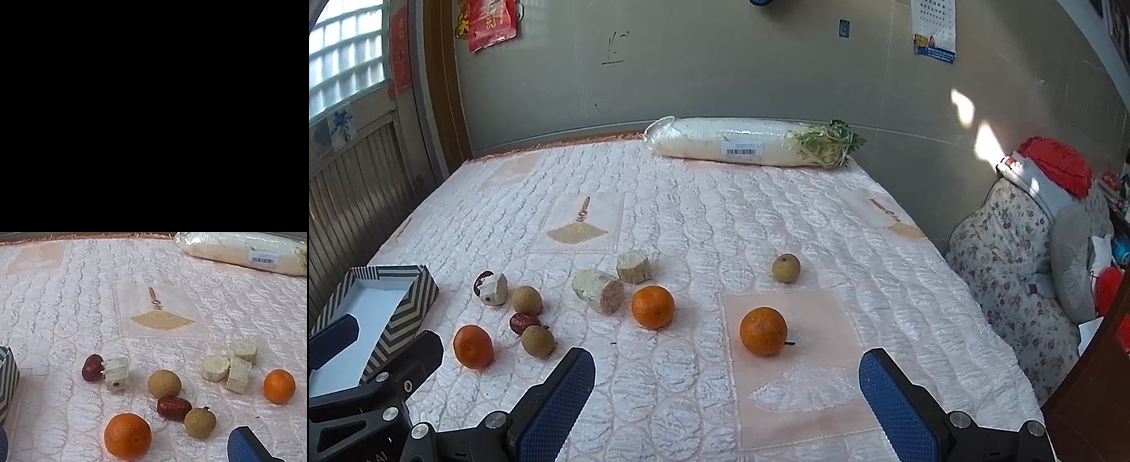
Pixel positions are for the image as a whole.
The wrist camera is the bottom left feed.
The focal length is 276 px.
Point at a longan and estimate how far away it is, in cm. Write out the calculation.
Position in the image: (199, 422)
Endpoints: (187, 433), (212, 411)
Size in the image = √((212 - 187)² + (433 - 411)²) = 33 px
Actual size ≈ 2.5 cm
Depth = focal length × actual size / size in the image = 276 × 2.5 / 33 = 20.9 cm
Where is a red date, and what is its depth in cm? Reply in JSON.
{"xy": [174, 408], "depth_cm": 21.3}
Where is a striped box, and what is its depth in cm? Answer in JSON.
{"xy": [7, 377], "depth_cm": 22.8}
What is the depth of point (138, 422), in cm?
18.7
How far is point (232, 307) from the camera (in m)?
0.349
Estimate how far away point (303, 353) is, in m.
0.276
